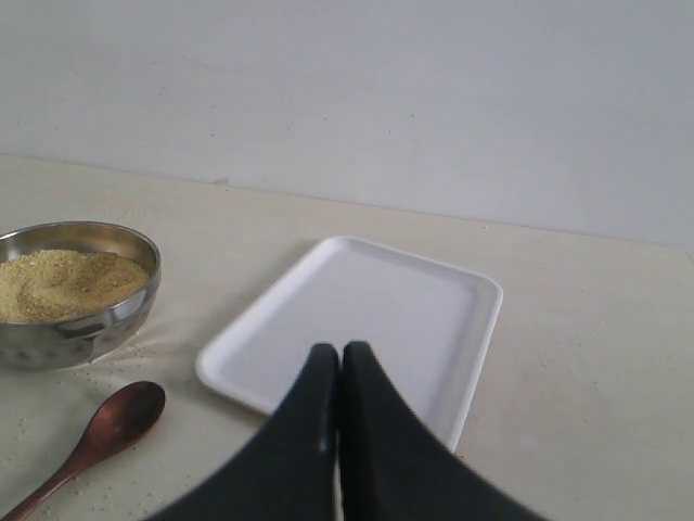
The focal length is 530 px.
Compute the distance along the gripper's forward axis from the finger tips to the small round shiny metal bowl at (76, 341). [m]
The approach depth from the fingertips to the small round shiny metal bowl at (76, 341) is about 0.208 meters.
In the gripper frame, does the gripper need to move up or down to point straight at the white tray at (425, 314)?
In the gripper's frame, pointing straight at the white tray at (425, 314) requires the gripper to move down.
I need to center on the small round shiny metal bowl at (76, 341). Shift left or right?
Horizontally, the small round shiny metal bowl at (76, 341) is offset from the gripper to the left.
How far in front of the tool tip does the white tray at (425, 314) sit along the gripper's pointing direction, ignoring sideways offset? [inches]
Projected onto the approach axis, the distance from the fingertips to the white tray at (425, 314) comes to 13.1 inches.
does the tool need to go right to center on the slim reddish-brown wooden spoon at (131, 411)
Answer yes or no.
No.
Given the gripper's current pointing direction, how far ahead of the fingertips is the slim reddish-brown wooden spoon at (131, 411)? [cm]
The remaining forward travel before the fingers are even with the slim reddish-brown wooden spoon at (131, 411) is 19.1 centimeters.
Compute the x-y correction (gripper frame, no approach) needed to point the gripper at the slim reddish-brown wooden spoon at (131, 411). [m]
Aligning the claw with the slim reddish-brown wooden spoon at (131, 411) in the gripper's own frame takes 0.136 meters to the left and 0.157 meters down.
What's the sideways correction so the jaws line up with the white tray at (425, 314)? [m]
The lateral offset of the white tray at (425, 314) from the gripper fingertips is 0.079 meters to the right.
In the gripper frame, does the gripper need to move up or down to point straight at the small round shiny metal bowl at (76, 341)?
To aim directly at the small round shiny metal bowl at (76, 341), the end effector must shift, in its own frame, down.
